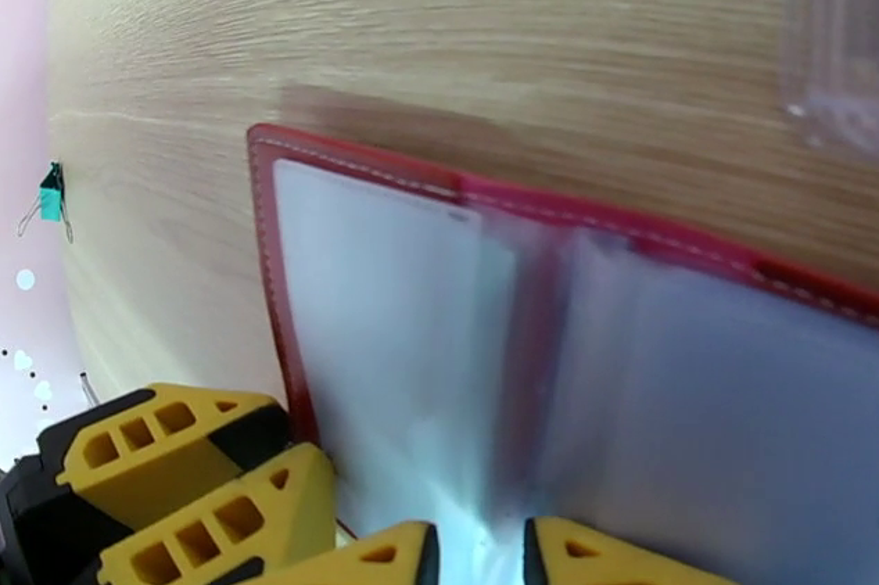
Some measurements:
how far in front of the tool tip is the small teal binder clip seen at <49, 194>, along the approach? 27.6 cm
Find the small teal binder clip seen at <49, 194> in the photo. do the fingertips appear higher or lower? lower
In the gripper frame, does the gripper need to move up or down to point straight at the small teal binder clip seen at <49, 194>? down
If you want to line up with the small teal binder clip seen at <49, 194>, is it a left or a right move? left
